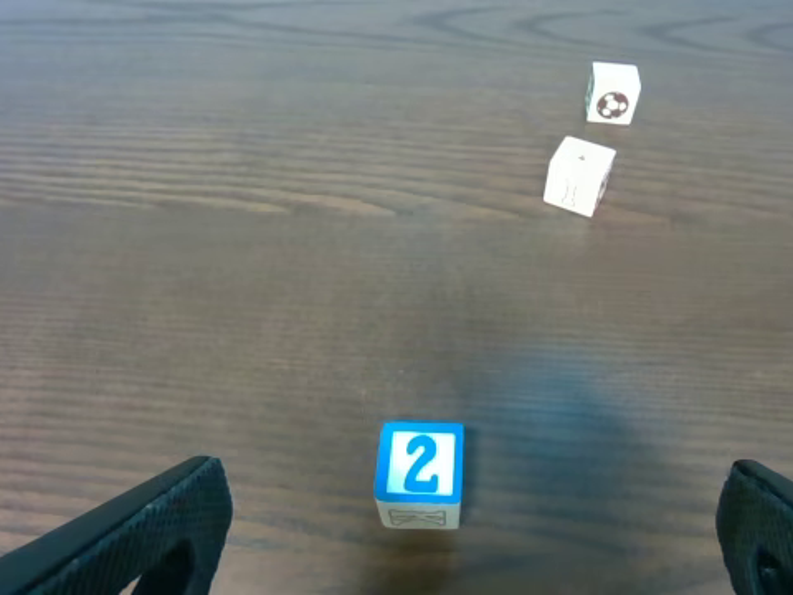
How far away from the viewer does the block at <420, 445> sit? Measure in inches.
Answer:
7
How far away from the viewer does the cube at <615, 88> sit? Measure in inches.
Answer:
14
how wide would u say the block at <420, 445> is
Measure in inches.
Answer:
1
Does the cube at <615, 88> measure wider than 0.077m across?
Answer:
No
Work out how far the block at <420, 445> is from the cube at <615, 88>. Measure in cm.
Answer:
28
